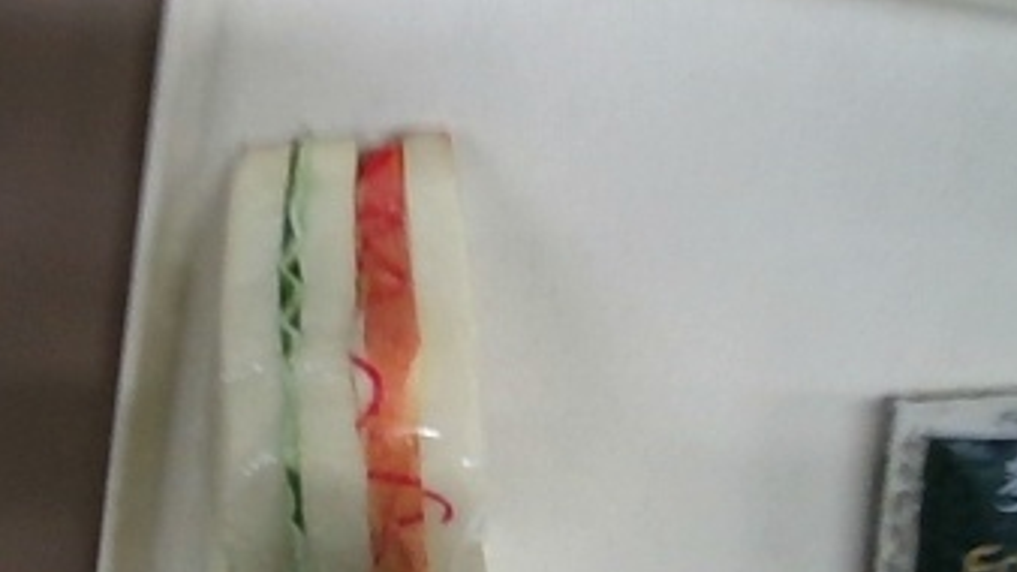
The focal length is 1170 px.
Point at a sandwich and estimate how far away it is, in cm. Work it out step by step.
Location: (344, 516)
Opposite edges: (211, 540), (479, 533)
Size in pixels = sqrt((479 - 211)**2 + (540 - 533)**2) = 268 px
Actual size ~ 4.8 cm
Depth = focal length * actual size / size in pixels = 1170 * 4.8 / 268 = 21.0 cm
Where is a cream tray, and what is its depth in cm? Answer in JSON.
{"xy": [684, 215], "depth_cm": 27.2}
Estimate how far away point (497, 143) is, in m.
0.266
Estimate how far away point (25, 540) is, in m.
0.282
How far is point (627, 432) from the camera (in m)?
0.284
